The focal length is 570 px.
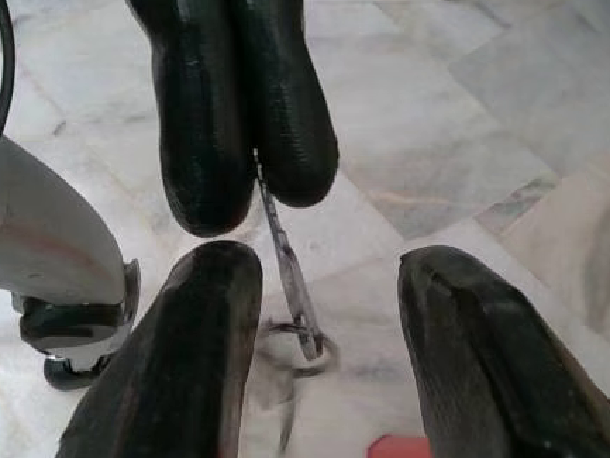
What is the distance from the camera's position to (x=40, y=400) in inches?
30.32

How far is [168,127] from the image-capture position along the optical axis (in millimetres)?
101

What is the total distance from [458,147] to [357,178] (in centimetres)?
20.2

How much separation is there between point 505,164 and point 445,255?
39.20 inches

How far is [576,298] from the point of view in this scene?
91.7cm

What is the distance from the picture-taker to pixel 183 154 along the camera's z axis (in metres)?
0.099

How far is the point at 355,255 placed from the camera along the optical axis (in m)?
0.920

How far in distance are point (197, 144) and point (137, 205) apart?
86.8 centimetres

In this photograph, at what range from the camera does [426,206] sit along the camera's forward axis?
0.970 metres

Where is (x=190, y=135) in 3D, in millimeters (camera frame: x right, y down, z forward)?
(-20, -16, 98)

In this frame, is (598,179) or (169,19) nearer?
(169,19)

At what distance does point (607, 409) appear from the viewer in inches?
2.37

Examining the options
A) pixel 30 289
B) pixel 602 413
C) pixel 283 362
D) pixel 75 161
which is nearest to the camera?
pixel 602 413

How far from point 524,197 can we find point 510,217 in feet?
0.168

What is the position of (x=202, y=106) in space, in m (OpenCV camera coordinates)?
(-0.018, -0.021, 0.098)

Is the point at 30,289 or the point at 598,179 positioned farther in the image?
the point at 598,179

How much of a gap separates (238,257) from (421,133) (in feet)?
3.229

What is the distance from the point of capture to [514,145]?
40.90 inches

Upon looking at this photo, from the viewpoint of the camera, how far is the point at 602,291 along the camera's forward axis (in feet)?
3.036

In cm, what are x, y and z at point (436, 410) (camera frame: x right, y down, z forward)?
(1.9, 2.7, 8.2)

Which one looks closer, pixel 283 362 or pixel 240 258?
pixel 240 258

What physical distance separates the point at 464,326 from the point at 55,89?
1.089 metres

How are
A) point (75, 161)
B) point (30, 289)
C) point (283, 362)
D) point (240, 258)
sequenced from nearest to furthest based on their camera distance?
point (240, 258)
point (30, 289)
point (283, 362)
point (75, 161)
